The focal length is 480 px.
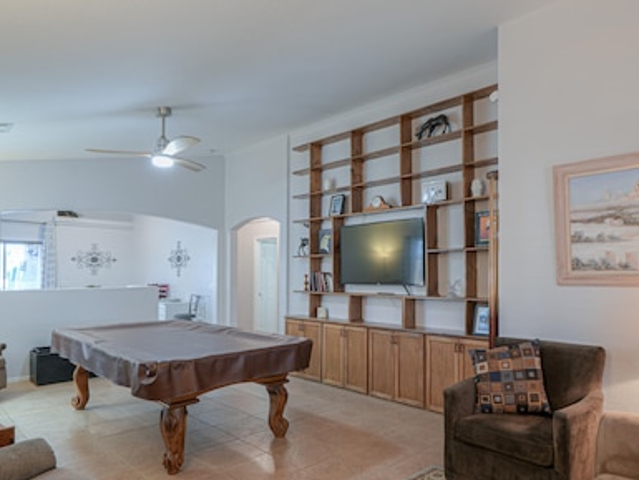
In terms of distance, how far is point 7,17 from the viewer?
2.73 metres

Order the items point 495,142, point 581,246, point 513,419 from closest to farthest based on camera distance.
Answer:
point 513,419 < point 581,246 < point 495,142

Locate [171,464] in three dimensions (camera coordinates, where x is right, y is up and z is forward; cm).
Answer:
(-98, -150, 317)

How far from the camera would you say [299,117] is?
19.1ft

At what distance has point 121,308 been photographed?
689 centimetres

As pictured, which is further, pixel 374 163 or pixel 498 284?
pixel 374 163

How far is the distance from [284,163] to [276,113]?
1241 millimetres

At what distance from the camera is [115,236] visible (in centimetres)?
1178

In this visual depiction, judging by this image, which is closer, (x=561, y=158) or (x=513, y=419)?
(x=513, y=419)

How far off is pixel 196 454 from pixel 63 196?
439cm

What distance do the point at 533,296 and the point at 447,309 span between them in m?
1.48

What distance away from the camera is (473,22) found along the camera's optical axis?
3.51m

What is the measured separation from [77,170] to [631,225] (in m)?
6.45

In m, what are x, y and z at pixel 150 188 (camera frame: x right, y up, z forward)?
(-2.48, 0.74, 7.21)

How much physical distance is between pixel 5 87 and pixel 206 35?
62.1 inches

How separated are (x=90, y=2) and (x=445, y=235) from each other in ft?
11.6

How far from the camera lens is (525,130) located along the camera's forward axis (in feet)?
11.4

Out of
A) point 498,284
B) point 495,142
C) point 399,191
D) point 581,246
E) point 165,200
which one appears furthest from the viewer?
point 165,200

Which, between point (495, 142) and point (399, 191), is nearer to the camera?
point (495, 142)

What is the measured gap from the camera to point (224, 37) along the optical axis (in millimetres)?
3387

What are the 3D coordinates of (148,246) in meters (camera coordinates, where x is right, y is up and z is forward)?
(-3.98, -0.18, 11.42)

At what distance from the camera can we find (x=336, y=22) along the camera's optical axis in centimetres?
335

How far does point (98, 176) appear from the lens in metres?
6.79
